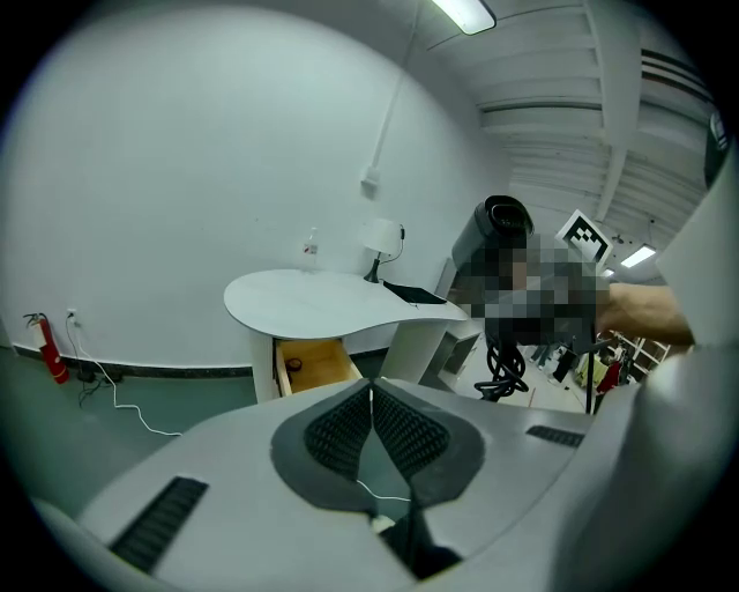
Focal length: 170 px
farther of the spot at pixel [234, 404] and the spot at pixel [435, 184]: spot at pixel [435, 184]
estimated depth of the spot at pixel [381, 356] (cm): 160.8
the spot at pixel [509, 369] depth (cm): 17.2
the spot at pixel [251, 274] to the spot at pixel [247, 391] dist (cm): 77.2
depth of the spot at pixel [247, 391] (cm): 88.2
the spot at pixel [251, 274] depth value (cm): 65.8
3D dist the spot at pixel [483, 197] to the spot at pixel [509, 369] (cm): 201.8
